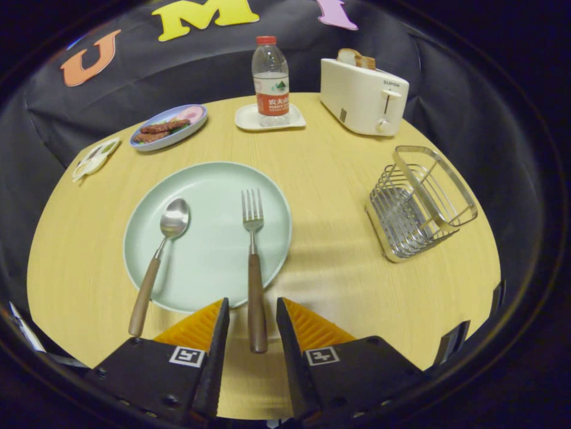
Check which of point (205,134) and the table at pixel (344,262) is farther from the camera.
Point (205,134)
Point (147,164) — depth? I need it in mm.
Around 296 mm
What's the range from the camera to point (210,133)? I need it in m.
Around 0.35 m
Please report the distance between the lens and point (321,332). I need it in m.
Around 0.09 m
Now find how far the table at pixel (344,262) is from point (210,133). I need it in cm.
Around 37 cm
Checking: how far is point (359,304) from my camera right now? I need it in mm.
Around 167 mm
